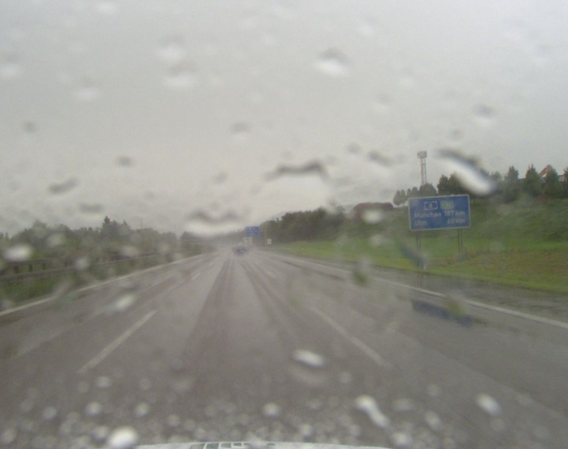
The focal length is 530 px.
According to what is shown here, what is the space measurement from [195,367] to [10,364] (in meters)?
2.44

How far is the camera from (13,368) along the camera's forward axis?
629 cm

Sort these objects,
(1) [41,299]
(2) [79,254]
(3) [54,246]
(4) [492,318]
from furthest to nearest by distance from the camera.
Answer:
(4) [492,318] > (2) [79,254] > (3) [54,246] > (1) [41,299]

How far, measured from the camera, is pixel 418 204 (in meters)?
32.3

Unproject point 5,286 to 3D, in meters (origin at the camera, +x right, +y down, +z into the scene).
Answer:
(-8.18, 1.78, 14.59)

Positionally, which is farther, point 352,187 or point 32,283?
point 352,187

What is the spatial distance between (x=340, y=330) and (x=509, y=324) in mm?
25094

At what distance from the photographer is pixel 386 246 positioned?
32.7 m

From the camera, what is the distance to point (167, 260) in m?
49.0

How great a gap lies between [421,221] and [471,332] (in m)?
6.96

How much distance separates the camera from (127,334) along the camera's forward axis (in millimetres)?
8692

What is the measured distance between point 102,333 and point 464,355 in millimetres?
5686

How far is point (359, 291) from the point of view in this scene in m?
32.7

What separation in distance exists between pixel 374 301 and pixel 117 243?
626 inches

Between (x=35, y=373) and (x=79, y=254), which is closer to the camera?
(x=35, y=373)

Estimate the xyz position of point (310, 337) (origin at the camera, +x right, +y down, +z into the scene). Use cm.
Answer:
(37, 179, 859)

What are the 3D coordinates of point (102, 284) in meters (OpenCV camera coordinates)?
(-7.59, 2.44, 21.06)

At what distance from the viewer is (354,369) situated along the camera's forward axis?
20.8ft

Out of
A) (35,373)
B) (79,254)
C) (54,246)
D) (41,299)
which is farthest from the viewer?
(79,254)

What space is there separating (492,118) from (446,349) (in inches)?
1045

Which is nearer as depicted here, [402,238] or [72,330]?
[72,330]

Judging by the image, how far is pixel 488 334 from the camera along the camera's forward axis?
103ft

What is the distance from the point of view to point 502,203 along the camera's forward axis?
31661 mm
